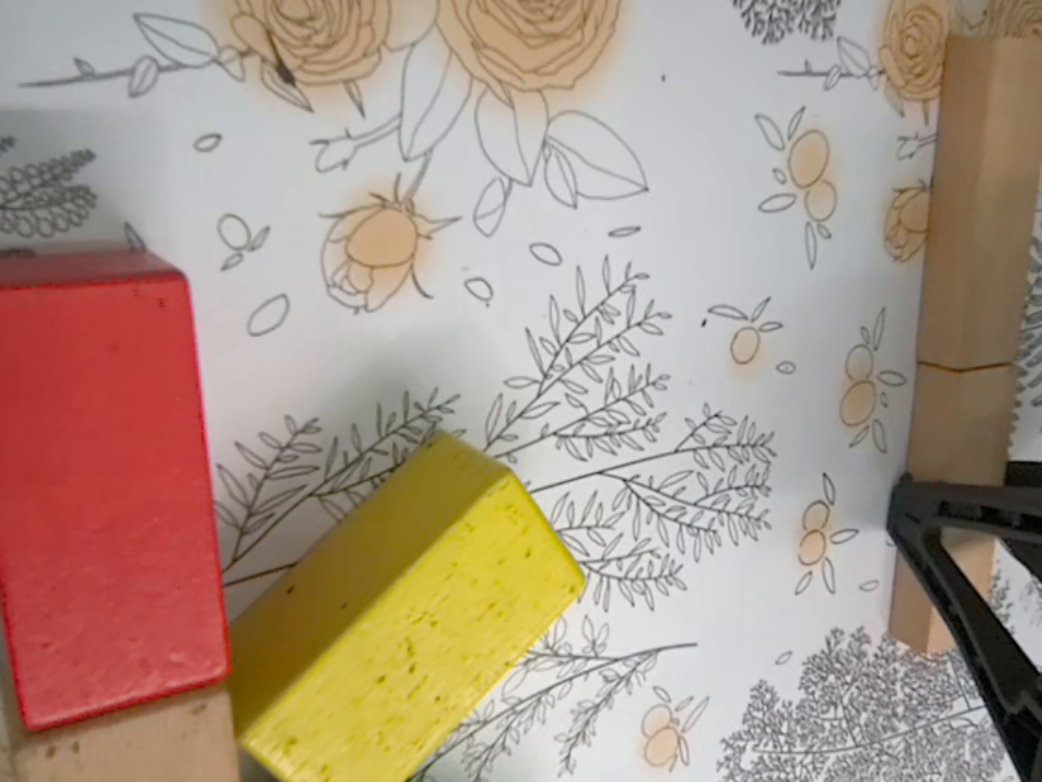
closest to cam between the red block at (66,324) and the yellow block at (408,611)?
Answer:
Should be the red block.
How wide is the yellow block at (408,611) where the fingers would close on it?
Answer:
4 cm, roughly.
From where this photo was taken, how far away is the plain tan rectangular wooden block at (127,781)?
Answer:
I'd say 15 cm.
Any idea how far the plain tan rectangular wooden block at (127,781) is from the yellow block at (408,611)?
Answer:
That's roughly 5 cm.
